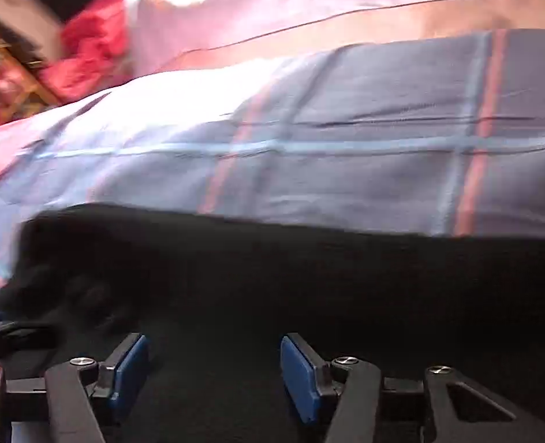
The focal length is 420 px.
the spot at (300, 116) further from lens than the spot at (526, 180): yes
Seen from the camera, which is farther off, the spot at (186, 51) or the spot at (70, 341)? the spot at (186, 51)
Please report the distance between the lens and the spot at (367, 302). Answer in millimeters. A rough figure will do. about 170 mm
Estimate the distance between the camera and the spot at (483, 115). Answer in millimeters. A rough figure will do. about 192 mm
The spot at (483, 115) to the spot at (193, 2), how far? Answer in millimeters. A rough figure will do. about 794 mm
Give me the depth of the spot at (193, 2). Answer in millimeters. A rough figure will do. about 818 mm
